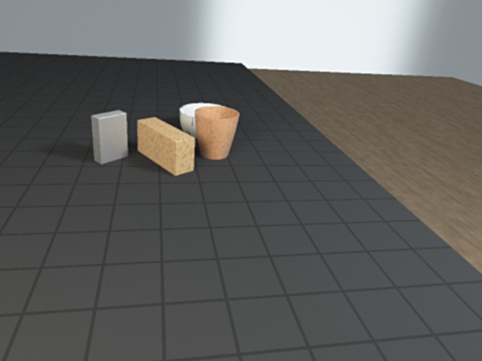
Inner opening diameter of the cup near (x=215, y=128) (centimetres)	7.0
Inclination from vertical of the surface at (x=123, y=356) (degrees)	90
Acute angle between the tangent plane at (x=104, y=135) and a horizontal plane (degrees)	90
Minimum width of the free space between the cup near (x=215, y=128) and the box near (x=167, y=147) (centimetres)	3.5
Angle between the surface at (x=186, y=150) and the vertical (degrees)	0
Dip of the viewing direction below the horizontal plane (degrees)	27
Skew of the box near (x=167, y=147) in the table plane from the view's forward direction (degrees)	46
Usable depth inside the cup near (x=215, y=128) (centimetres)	6.9
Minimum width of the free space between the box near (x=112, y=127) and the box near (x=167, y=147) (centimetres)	2.5
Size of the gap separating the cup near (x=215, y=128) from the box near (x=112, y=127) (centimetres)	10.5
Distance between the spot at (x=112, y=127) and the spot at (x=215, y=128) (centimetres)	15.5
